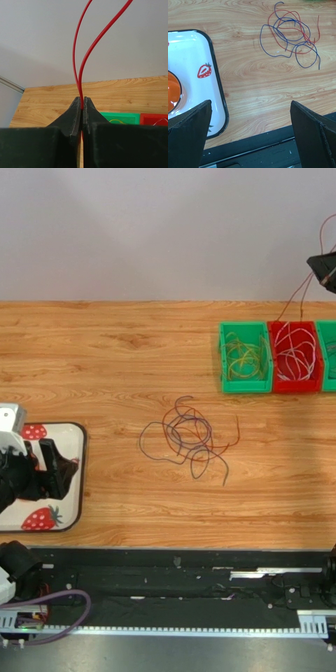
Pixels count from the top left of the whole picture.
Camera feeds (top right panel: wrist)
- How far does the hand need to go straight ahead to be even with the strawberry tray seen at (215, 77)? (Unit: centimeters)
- 17.6 centimeters
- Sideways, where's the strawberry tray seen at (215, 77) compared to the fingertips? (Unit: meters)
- left: 0.090 meters
